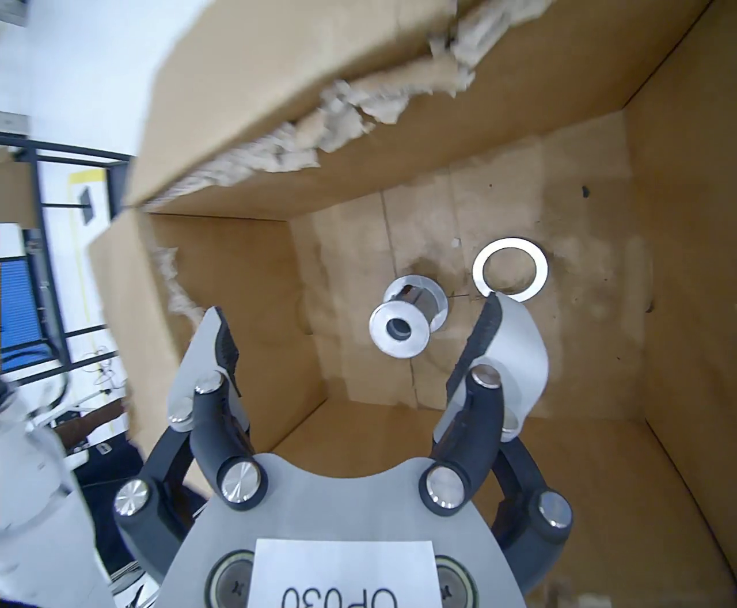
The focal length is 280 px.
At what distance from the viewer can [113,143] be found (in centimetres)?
169.1

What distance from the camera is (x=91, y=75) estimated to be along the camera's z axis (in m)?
1.729

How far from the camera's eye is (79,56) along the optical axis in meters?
1.788

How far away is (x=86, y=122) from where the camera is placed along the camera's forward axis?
1846 mm

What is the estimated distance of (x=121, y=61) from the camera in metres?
1.532

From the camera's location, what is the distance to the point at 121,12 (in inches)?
57.77

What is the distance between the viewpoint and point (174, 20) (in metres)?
1.258
